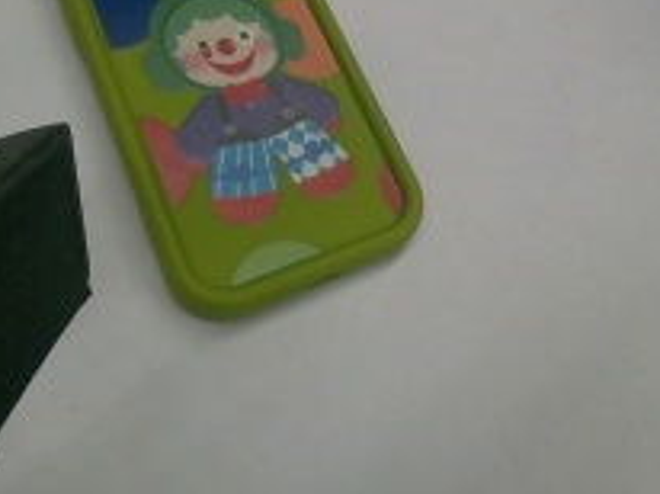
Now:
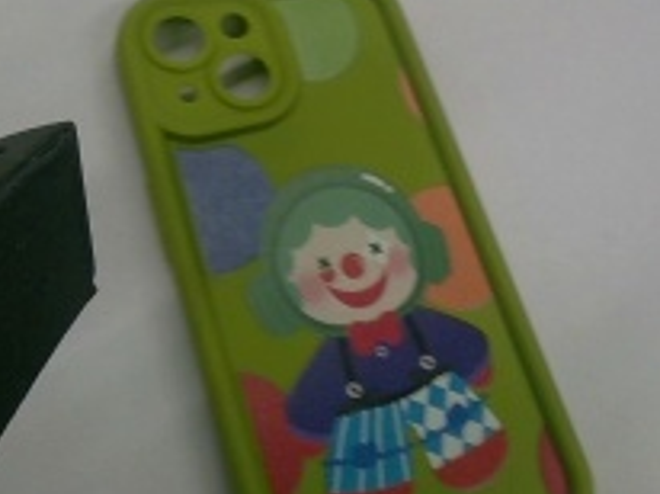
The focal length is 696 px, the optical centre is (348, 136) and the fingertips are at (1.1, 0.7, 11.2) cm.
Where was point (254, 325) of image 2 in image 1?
[148, 84]
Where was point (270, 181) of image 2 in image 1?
out of view
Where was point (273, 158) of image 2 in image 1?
out of view
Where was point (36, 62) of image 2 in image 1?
out of view
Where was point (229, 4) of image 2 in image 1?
out of view
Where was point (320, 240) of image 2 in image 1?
[199, 29]
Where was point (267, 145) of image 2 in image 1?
out of view
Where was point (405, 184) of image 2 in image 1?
out of view
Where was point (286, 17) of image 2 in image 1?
out of view
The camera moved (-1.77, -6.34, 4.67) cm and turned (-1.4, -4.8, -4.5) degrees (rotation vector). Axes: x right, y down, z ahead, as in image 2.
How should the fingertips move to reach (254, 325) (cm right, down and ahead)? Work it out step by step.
Same point in image 1: (148, 84)
Lens distortion: small
Without the rotation = (148, 84) rotated by (1.4, 4.8, 4.5) degrees = (215, 55)
Disparity in y = 55 - 325 = -270 px
Pixels from centre = 55 - 136 = -81 px
Depth = (focal length * move down - pixels from centre * move ahead) / disparity = (696 * (-6.34) - (-81) * 4.67) / (-270) = (-4412.64 - (-378.27)) / (-270) = -4034.37 / (-270) = 14.9 cm
Right of the camera = (x - centre x) * depth / focal length = (254 - 348) * 14.9 / 696 = -2.0 cm
Down from the camera = (y - centre y) * depth / focal length = (325 - 136) * 14.9 / 696 = 4.0 cm
Offset = (right, down, depth) - fingertips = (-2.0, 4.0, 14.9) - (1.1, 0.7, 11.2) = (-3.1, 3.3, 3.7) cm
Between the fingers? no
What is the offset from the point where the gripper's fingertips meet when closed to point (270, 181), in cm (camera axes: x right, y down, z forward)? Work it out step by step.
Same point in image 1: out of view, so can't triangulate
Depth: about 16.4 cm
Right of the camera = (x - centre x) * depth / focal length = (270 - 348) * 16.4 / 696 = -1.8 cm
Down from the camera = (y - centre y) * depth / focal length = (181 - 136) * 16.4 / 696 = 1.1 cm
Offset = (right, down, depth) - fingertips = (-1.8, 1.1, 16.4) - (1.1, 0.7, 11.2) = (-2.9, 0.4, 5.2) cm
Between the fingers? no
